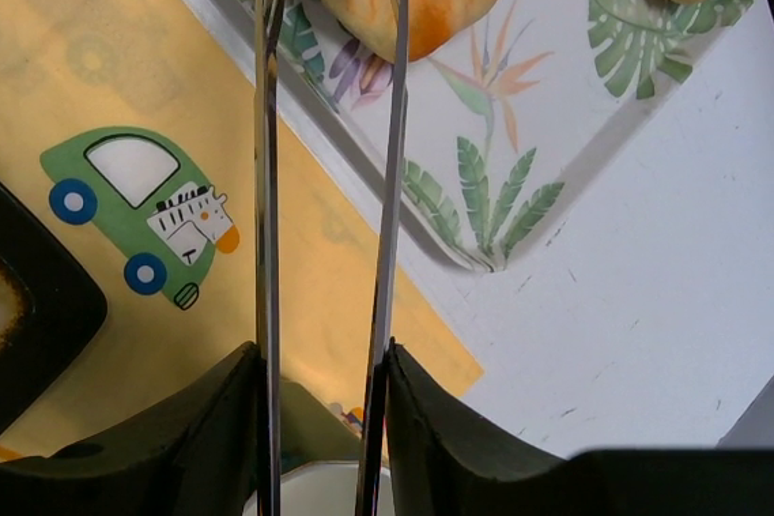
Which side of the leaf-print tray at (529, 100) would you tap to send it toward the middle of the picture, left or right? Right
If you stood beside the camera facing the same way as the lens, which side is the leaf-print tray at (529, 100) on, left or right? Right
